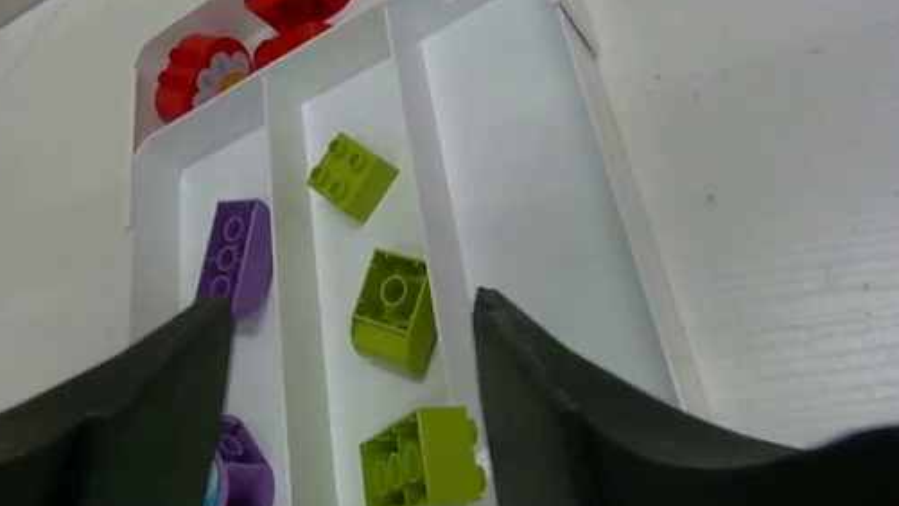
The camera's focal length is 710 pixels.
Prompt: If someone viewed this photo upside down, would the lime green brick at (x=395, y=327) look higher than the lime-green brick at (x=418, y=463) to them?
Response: no

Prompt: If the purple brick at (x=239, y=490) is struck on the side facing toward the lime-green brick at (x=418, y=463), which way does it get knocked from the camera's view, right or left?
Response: left

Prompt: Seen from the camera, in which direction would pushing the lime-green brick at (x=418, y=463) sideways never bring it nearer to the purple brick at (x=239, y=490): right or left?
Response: right

